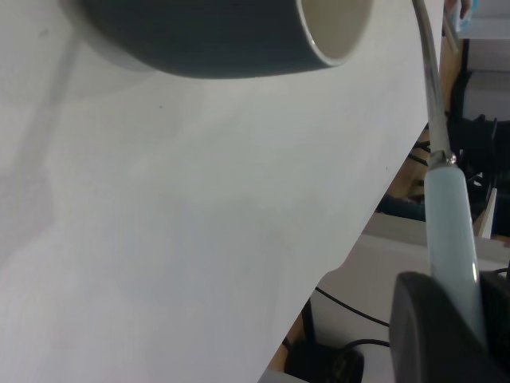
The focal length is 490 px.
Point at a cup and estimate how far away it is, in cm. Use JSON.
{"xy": [207, 36], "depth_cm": 16.2}
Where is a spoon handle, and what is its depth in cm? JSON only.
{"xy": [450, 231], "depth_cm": 11.5}
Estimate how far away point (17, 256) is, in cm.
18.2
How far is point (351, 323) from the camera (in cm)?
182.9
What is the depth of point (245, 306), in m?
0.340
